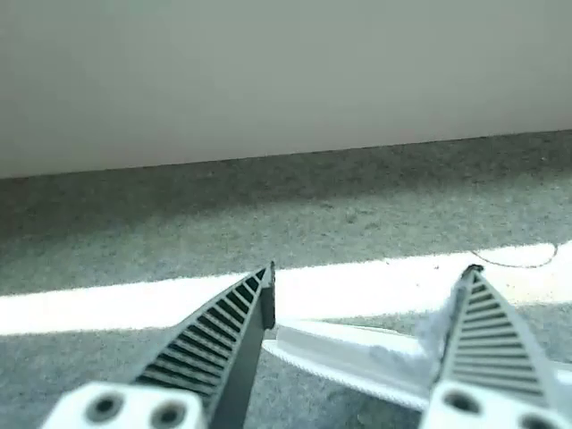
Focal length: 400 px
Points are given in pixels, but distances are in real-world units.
Q1. I'd like to know the distance between the spot at pixel (82, 362) and the spot at pixel (177, 384).
A1. about 0.262m

Q2. I'd like to know the distance between the spot at pixel (135, 47) and the spot at pixel (399, 284).
A2. about 0.350m

Q3. I'd like to know the distance between the spot at pixel (469, 109) and the spot at pixel (437, 83).
A3. about 0.061m

Q4. Which one is closer up, the spot at pixel (399, 284) or the spot at pixel (469, 109)?
A4. the spot at pixel (399, 284)

Q5. In this image, is the spot at pixel (177, 384) over 0.2m away from the camera? (Y/N)
A5. N

Q6. Which is closer to the camera if you compare the spot at pixel (135, 47) and the spot at pixel (82, 362)?
A6. the spot at pixel (82, 362)

Q7. Tell me the distance from the viewpoint to the spot at pixel (437, 83).
A7. about 0.480m

Q8. If I'm looking through this camera, how far away is the spot at pixel (389, 278)?
A8. about 0.350m

